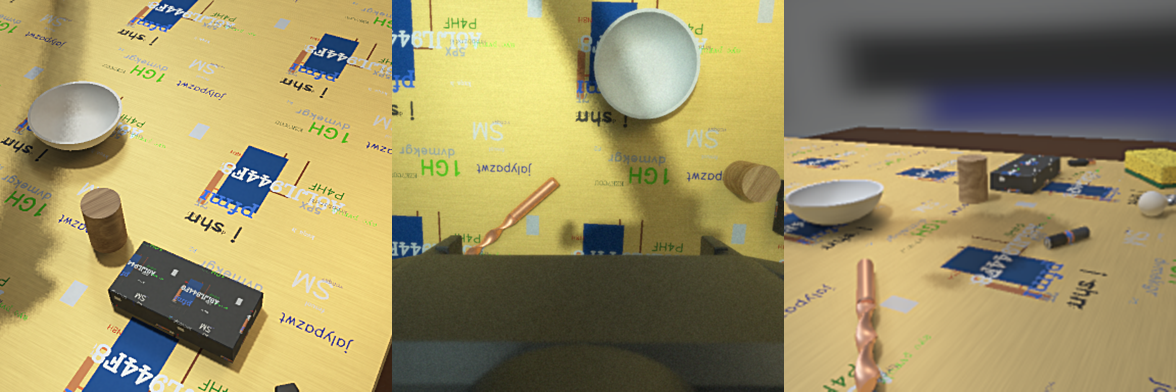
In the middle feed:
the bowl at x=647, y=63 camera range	36 cm.
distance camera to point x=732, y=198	38 cm.
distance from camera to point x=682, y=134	37 cm.
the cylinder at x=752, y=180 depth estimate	33 cm.
